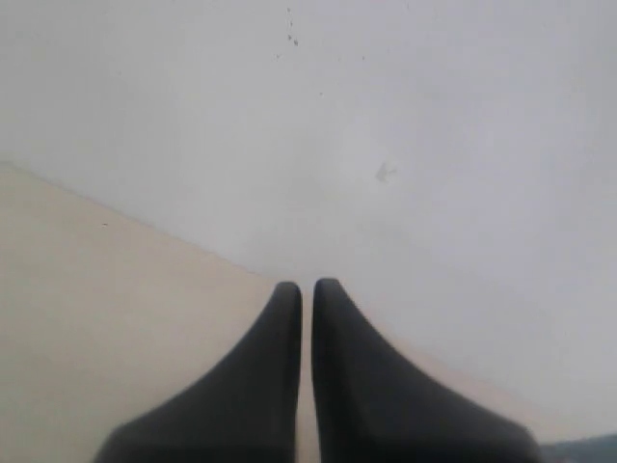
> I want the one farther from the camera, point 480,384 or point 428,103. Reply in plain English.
I think point 480,384.
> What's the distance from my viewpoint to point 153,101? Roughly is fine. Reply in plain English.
It's 23 inches away.
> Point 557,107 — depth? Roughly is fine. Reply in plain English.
That's 25 inches.
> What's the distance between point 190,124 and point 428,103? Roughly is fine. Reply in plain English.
About 12 inches.
